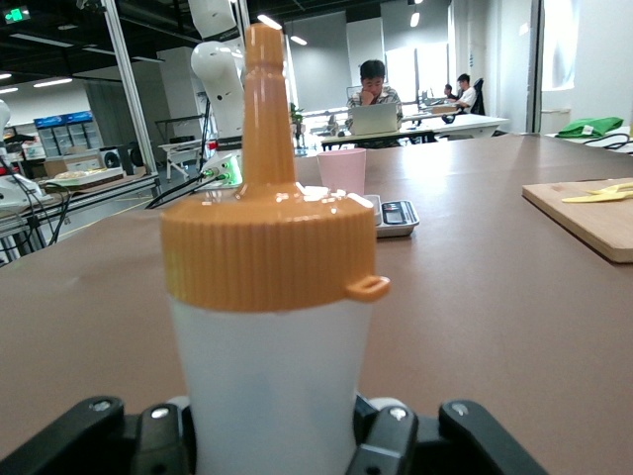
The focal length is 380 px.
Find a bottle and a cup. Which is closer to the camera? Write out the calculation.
Bottle: at (273, 284), depth: about 7.5 cm
Cup: at (341, 167), depth: about 55.9 cm
Compare the depths: 7.5 < 55.9
Answer: bottle
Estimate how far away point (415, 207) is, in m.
0.699
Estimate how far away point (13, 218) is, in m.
1.287
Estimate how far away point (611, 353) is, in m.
0.264
